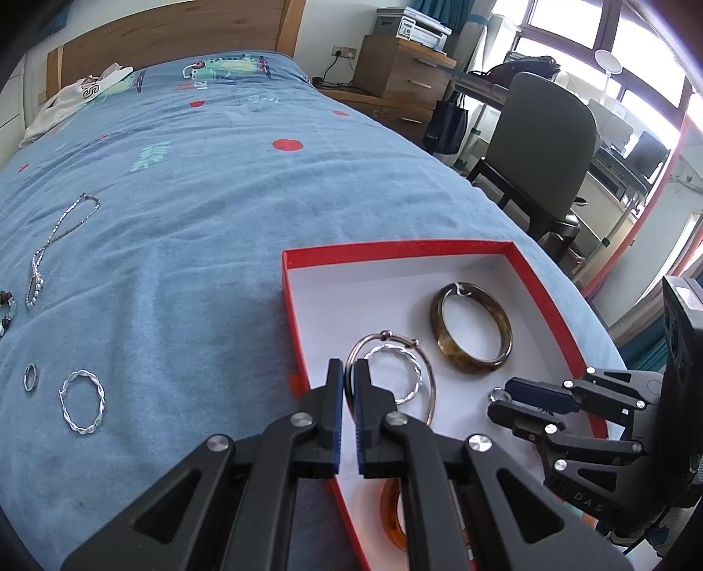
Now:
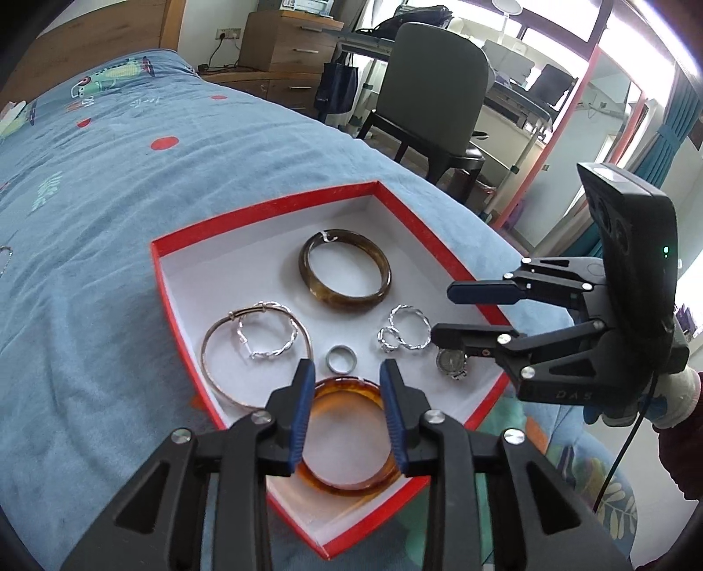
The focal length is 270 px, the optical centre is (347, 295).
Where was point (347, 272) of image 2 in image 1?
[471, 330]
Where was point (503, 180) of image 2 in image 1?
[593, 251]
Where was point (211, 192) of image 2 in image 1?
[342, 210]
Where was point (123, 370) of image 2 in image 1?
[216, 377]
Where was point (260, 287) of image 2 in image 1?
[388, 325]
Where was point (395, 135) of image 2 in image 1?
[500, 187]
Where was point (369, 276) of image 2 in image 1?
[489, 339]
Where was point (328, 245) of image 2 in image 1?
[457, 298]
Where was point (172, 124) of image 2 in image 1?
[295, 128]
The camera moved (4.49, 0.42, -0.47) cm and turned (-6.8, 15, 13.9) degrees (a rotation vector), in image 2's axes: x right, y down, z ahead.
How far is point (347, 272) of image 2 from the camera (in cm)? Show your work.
In image 1: (471, 330)
Lens distortion: too large to triangulate
Estimated depth ≈ 21.3 cm
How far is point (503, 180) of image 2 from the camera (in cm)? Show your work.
In image 1: (593, 251)
Lens distortion: too large to triangulate
Estimated depth ≈ 113.7 cm
